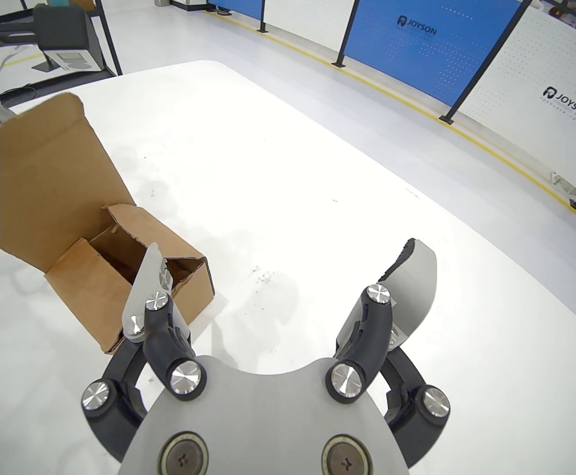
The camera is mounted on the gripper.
depth reading for pixel [399, 153] = 5.2 feet.
nearer the camera, pixel [402, 89] or pixel [231, 37] = Pixel [402, 89].
front-most of pixel [70, 351], pixel [330, 5] = Pixel [70, 351].
farther item, pixel [383, 59] vs pixel [266, 20] = Pixel [266, 20].
d(pixel [231, 37], pixel [266, 20]) = 2.0 feet.
